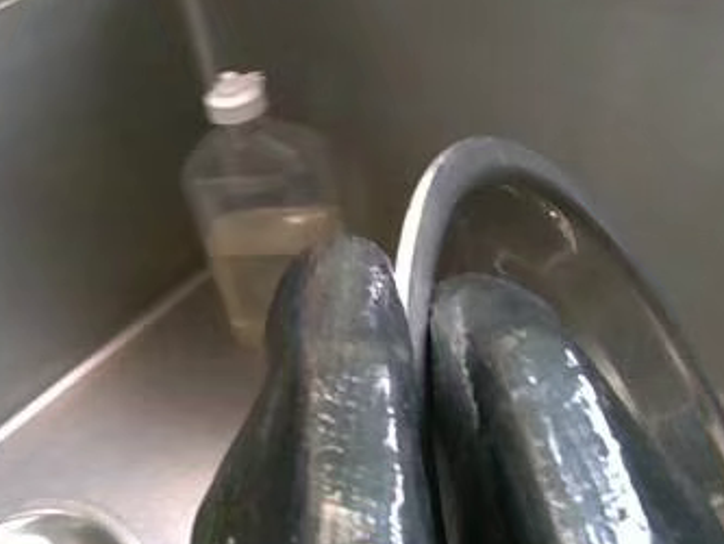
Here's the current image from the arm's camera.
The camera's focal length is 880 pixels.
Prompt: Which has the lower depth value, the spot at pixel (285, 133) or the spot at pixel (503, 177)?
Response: Comparing the spot at pixel (285, 133) and the spot at pixel (503, 177), the smaller distance from the camera belongs to the spot at pixel (503, 177).

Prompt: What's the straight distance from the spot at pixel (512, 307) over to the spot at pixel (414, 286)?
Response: The distance from the spot at pixel (512, 307) to the spot at pixel (414, 286) is 0.013 m.

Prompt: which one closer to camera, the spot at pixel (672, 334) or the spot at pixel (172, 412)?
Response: In the comparison between the spot at pixel (672, 334) and the spot at pixel (172, 412), the closer to the camera is the spot at pixel (672, 334).

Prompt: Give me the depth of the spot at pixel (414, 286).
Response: The estimated depth of the spot at pixel (414, 286) from the camera is 0.092 m.

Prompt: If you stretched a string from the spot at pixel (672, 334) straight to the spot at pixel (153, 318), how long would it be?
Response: Measured in 3D, the distance from the spot at pixel (672, 334) to the spot at pixel (153, 318) is 0.406 m.

